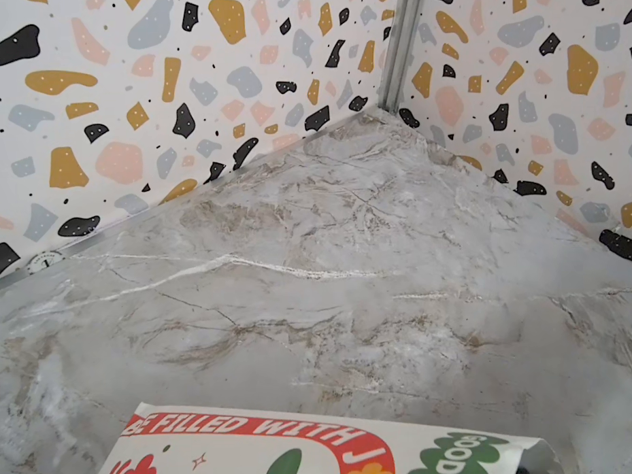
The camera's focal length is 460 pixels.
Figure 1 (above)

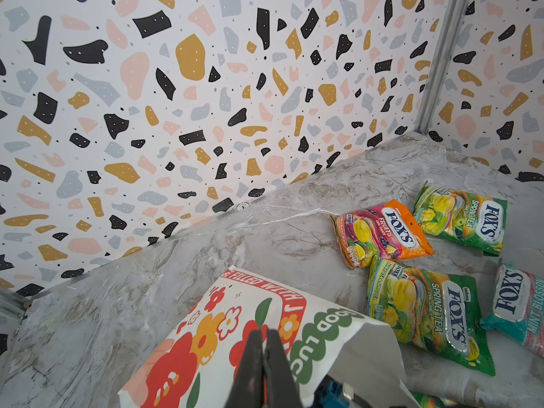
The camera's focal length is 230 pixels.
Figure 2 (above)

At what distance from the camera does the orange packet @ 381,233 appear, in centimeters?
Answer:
44.8
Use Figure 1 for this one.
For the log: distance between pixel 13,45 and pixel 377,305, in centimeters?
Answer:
42.6
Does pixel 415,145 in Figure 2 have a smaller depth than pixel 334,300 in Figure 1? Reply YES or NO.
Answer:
NO.
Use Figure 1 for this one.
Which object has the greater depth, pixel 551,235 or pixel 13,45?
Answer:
pixel 551,235
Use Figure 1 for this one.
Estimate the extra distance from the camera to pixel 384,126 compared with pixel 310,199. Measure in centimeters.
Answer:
15.5
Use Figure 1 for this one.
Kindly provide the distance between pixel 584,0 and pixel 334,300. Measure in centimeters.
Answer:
48.6
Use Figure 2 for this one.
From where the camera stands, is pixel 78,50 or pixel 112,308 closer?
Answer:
pixel 78,50
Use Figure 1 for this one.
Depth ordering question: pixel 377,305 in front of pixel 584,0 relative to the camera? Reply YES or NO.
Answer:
YES.
